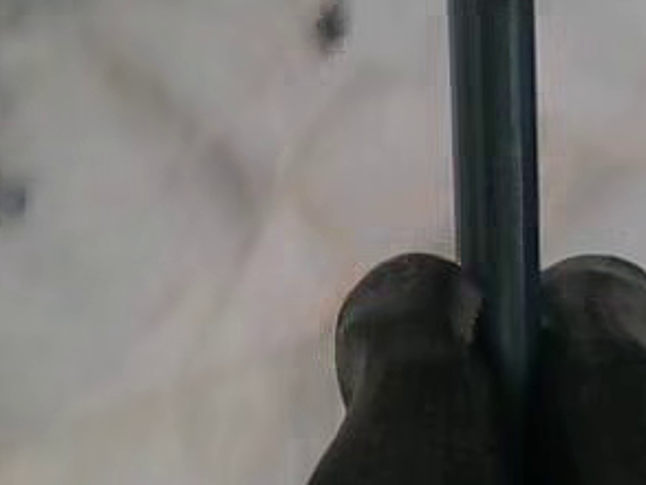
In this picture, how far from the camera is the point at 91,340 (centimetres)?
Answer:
The range from the camera to the point at 91,340 is 79.9 cm.
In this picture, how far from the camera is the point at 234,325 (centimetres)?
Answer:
The range from the camera to the point at 234,325 is 76.6 cm.
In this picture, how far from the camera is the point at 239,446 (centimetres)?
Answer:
The range from the camera to the point at 239,446 is 74.7 cm.
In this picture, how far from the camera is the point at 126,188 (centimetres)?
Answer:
The range from the camera to the point at 126,188 is 82.9 cm.
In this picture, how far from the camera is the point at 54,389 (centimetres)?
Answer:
The range from the camera to the point at 54,389 is 80.0 cm.
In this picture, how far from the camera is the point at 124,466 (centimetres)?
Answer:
The range from the camera to the point at 124,466 is 75.9 cm.
